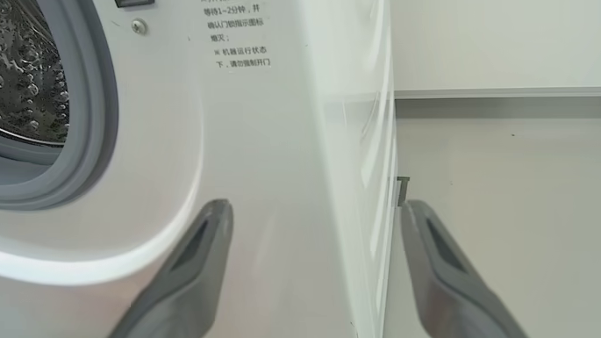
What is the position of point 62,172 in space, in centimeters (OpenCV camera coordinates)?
(-19.1, 0.2, 33.7)

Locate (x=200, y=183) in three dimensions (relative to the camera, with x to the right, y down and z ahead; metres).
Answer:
(-0.070, 0.010, 0.291)

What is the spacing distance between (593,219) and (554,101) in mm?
393

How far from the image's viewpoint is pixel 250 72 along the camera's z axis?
0.771 ft

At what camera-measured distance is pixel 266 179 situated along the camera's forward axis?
27.7 cm

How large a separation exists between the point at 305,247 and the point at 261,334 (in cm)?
13.9

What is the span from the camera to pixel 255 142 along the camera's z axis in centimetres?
26.1

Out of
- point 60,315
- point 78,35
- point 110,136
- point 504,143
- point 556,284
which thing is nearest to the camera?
point 78,35

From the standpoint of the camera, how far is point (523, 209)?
727 mm

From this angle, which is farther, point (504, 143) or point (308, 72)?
point (504, 143)

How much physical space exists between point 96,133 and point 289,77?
15.9 centimetres

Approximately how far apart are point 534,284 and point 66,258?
0.601 m

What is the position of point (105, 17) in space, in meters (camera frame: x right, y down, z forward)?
(-0.116, -0.089, 0.256)

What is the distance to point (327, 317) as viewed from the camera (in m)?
0.357

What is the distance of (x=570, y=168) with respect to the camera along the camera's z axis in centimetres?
79.3

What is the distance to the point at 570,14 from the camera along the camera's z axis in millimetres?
801

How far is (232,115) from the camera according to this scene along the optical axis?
0.253m

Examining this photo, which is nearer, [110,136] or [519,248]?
[110,136]

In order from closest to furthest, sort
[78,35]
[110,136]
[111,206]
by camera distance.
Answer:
1. [78,35]
2. [110,136]
3. [111,206]

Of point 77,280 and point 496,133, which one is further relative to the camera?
point 496,133

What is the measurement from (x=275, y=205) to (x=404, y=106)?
853mm

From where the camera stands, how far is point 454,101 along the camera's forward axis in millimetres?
1063

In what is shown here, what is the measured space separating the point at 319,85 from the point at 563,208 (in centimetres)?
64.9
